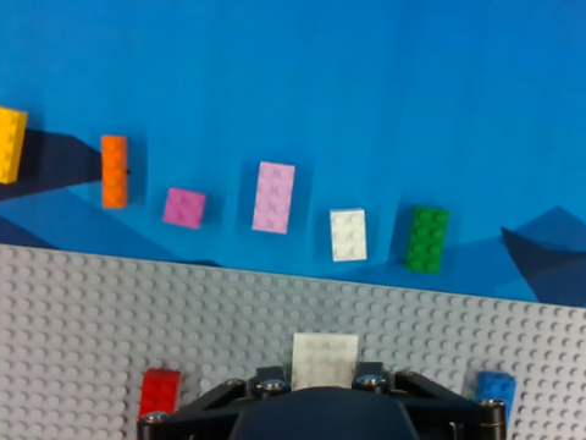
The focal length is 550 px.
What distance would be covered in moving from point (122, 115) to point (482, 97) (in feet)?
0.555

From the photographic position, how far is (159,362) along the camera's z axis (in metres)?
0.276

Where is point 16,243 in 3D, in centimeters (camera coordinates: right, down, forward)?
(-12.9, 1.1, 26.7)

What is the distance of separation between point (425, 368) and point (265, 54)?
17.5cm

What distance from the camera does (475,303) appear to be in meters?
0.277

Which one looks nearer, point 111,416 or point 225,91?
point 225,91

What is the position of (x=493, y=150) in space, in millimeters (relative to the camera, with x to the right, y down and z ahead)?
(98, -34, 266)

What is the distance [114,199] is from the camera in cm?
25.3

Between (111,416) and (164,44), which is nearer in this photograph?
(164,44)

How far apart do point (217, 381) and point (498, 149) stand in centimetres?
18.1

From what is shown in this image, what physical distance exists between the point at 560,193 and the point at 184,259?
18.9 centimetres

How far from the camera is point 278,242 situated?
0.887 feet

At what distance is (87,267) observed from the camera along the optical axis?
26.8 centimetres

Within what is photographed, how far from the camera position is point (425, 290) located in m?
0.276

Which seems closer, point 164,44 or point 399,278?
point 164,44

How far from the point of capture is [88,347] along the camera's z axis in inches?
10.79

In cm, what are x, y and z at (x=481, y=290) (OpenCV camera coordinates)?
(9.7, 3.6, 27.7)

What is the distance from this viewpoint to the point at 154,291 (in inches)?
10.65

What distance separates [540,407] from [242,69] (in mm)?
232

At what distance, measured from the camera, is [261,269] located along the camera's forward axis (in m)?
0.272

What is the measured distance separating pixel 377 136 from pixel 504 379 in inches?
5.48
